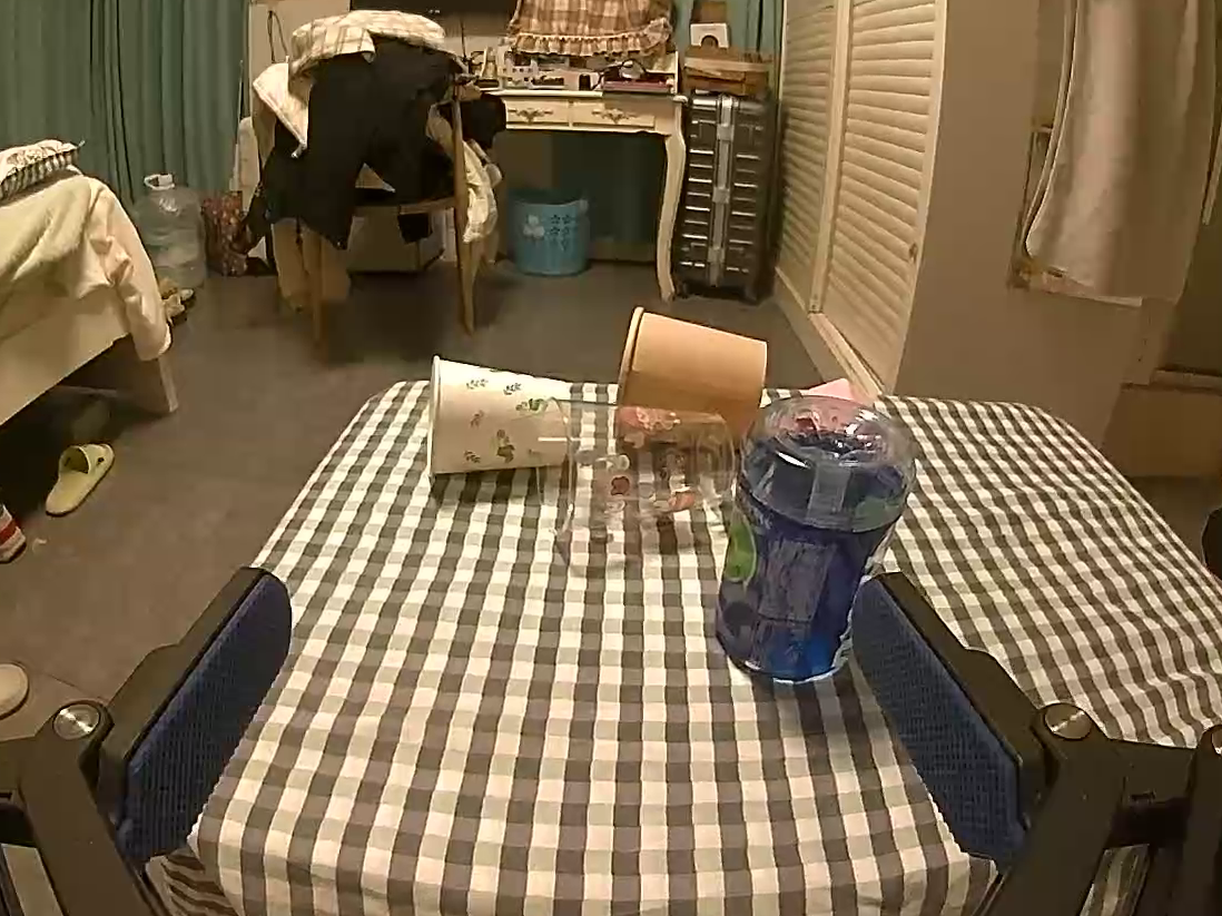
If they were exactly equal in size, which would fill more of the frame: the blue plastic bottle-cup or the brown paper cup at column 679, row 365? the blue plastic bottle-cup
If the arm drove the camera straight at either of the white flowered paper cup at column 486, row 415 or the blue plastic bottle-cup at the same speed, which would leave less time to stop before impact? the blue plastic bottle-cup
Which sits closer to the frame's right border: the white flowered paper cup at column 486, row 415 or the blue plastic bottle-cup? the blue plastic bottle-cup
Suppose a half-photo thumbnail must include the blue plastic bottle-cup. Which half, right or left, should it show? right
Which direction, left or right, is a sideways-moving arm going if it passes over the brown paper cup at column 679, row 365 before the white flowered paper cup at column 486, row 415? left
